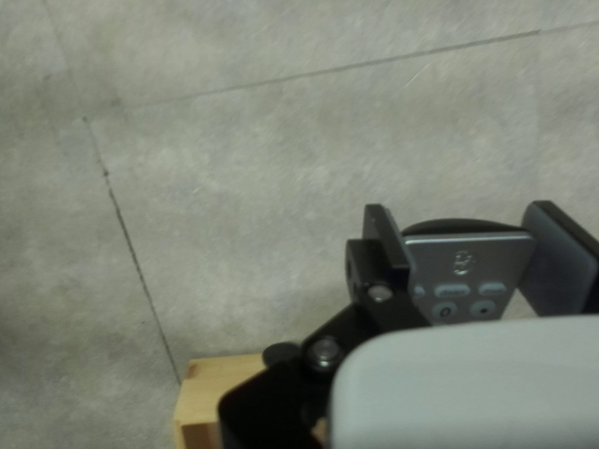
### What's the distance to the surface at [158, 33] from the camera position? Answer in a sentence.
The z-distance from the camera to the surface at [158, 33] is 11.0 in.

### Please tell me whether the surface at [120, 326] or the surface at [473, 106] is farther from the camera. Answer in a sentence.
Of the pair the surface at [120, 326] and the surface at [473, 106], the one farther out is the surface at [120, 326].

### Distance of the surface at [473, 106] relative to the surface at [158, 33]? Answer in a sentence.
The Euclidean distance from the surface at [158, 33] to the surface at [473, 106] measures 8.3 in.

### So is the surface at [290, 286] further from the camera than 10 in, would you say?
yes

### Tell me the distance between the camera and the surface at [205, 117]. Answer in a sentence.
Measured from the camera, the surface at [205, 117] is 11.9 in away.

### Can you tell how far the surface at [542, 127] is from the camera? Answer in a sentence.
Relative to the camera, the surface at [542, 127] sits at a depth of 12.4 in.

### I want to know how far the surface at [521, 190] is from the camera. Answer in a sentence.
From the viewpoint of this photo, the surface at [521, 190] is 13.1 in away.

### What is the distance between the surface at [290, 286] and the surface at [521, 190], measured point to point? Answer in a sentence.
As the crow flies, the surface at [290, 286] to the surface at [521, 190] is 7.4 in.

